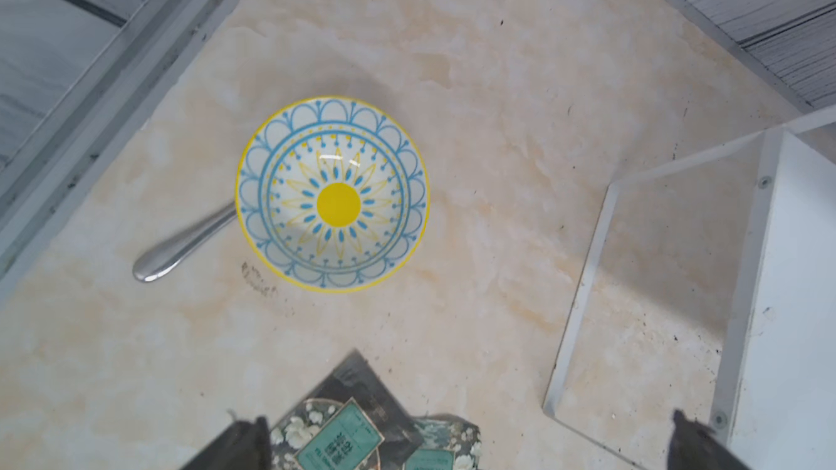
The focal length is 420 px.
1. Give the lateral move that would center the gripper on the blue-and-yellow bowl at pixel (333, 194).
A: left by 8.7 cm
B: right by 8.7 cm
A
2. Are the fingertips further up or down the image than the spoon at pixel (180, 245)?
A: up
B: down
B
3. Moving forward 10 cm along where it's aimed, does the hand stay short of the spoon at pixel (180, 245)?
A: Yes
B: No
A
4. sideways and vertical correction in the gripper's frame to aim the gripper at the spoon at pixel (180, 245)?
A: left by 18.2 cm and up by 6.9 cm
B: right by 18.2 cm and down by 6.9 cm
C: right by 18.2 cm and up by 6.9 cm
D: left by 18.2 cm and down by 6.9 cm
D
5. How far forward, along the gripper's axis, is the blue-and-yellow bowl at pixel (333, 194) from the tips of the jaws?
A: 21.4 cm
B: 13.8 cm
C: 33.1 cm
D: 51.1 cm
A
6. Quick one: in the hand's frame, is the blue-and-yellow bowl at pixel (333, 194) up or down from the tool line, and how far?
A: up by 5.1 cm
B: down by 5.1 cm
B
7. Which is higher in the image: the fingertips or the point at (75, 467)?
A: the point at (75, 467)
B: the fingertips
B
